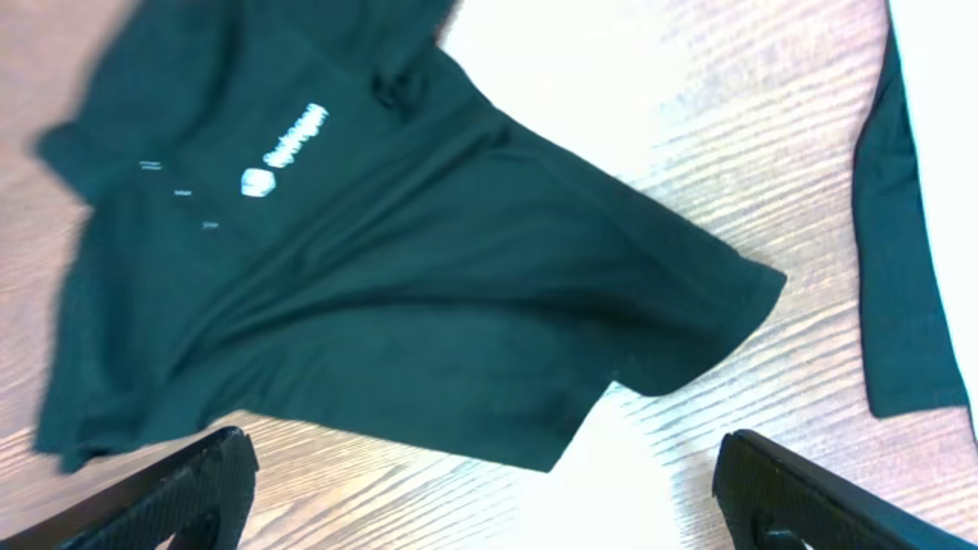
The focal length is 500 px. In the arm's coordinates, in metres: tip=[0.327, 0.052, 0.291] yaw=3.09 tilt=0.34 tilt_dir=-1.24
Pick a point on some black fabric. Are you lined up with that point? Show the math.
Black fabric: pixel (914, 382)
Going straight down, the gripper lands at: (536, 274)
Error right in the picture ≈ 0.271 m
Error up in the picture ≈ -0.070 m
Picture right, in the arm's axes = (cos(yaw), sin(yaw)) = (cos(3.09), sin(3.09)) = (-0.999, 0.052)
Picture up, in the arm's axes = (-sin(yaw), cos(yaw)) = (-0.052, -0.999)
Move = error right × picture right + error up × picture up = 0.271 × (-0.999, 0.052) + (-0.070) × (-0.052, -0.999) = (-0.267, 0.084) m
Target = tip + move = (0.327, 0.052) + (-0.267, 0.084) = (0.060, 0.136) m
Length of the move = √((-0.267)² + 0.084²) = 0.280 m
Lined up (within 0.02 m)? 0.280 ≥ 0.02, so no
